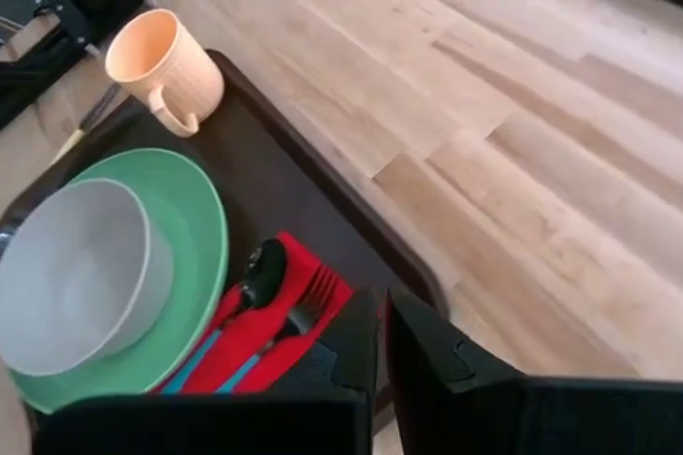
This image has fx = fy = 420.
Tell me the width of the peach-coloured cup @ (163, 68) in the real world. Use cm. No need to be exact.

8 cm

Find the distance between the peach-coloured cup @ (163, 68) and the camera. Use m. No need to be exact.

0.38 m

